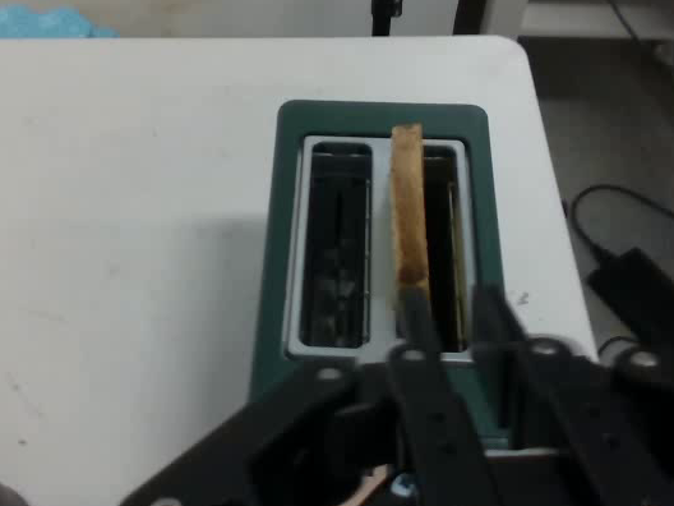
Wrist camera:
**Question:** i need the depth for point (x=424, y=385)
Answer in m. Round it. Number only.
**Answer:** 0.13

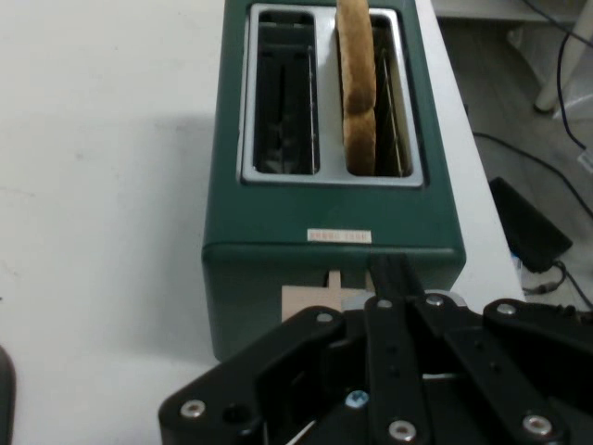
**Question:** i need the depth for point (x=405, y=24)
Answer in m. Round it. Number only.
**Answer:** 0.36

